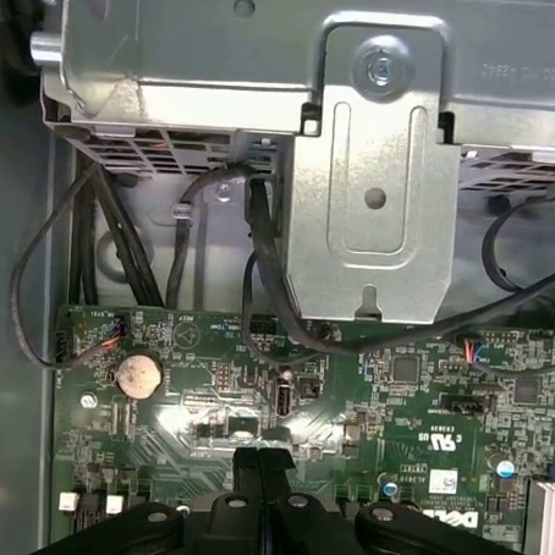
The green motherboard at x=401, y=423 is the target. Does the grey metal bracket at x=372, y=185 need to go farther from the camera or closer to it to reach it? Answer with one word. Return JSON. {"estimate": "farther"}
Is the grey metal bracket at x=372, y=185 narrow enough for the jaws at an opening of 2 cm? Return JSON. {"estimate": false}
Holding the camera still, in which sideways direction must the grey metal bracket at x=372, y=185 be moved to be centred in the image? Return JSON. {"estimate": "left"}
When the green motherboard at x=401, y=423 is moved to the grey metal bracket at x=372, y=185, is the motion up or down in the image? Return JSON. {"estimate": "up"}
